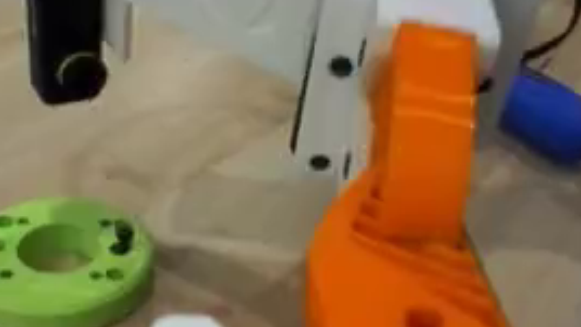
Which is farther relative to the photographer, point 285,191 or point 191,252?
point 285,191

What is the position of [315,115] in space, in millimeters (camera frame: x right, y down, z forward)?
(9, -17, 285)

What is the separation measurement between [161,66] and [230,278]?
23.9 cm

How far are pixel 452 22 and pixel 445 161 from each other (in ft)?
0.149

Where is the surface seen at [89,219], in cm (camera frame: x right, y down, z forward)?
(-10.2, 2.9, 41.3)

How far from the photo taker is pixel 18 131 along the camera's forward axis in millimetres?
513

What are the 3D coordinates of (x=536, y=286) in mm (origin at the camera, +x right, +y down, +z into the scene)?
(138, 69, 429)

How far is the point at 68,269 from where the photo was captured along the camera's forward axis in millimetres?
403

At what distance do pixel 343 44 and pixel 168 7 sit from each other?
9.2 centimetres

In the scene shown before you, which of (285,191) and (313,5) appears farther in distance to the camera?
(285,191)

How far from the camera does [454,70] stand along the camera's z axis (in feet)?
0.620

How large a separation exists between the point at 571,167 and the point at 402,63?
1.271 ft

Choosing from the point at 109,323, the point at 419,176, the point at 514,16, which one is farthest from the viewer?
the point at 109,323

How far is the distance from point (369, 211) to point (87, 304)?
21.8 cm

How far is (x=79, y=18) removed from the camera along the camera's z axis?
13.59 inches

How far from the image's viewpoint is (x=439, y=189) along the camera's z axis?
7.02 inches

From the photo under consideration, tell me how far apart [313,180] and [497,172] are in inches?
5.06

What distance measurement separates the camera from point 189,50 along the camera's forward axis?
0.629 metres

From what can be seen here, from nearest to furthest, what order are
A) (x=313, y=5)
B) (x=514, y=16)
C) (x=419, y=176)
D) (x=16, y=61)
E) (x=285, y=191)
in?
(x=419, y=176), (x=514, y=16), (x=313, y=5), (x=285, y=191), (x=16, y=61)

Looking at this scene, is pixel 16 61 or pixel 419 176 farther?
pixel 16 61

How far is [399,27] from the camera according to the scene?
0.201 metres

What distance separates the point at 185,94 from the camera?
57.0 centimetres

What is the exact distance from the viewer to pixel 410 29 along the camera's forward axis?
199mm
